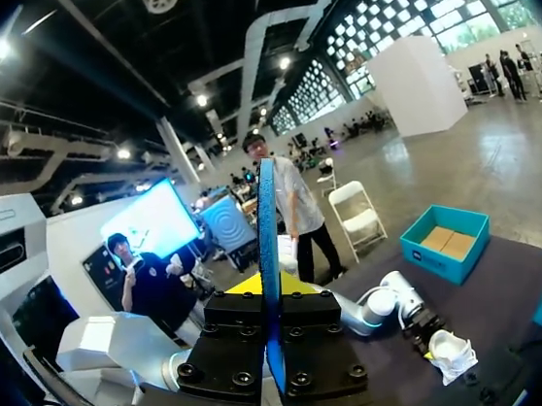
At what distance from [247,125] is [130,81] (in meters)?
4.55

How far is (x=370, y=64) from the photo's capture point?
15.437 ft

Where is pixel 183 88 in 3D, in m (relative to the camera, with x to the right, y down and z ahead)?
(-2.720, -3.480, 5.156)

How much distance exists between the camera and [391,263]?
881mm

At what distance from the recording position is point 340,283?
99.6cm

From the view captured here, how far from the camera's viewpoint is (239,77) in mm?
5944

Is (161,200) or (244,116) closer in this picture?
(161,200)

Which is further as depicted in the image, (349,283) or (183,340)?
(183,340)

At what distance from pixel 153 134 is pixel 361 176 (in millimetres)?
6627

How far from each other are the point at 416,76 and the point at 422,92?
0.48 meters

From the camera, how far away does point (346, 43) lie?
5.16m

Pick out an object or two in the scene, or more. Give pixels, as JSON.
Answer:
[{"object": "insole", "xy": [268, 239]}]

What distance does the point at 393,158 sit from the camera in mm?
4373

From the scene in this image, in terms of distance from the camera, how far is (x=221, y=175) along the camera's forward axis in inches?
271.45

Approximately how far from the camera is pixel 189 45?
3.70 m

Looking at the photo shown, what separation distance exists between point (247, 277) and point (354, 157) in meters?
4.93

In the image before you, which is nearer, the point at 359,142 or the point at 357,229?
the point at 357,229

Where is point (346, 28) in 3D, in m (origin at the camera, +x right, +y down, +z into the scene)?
(2.532, -5.880, 4.672)
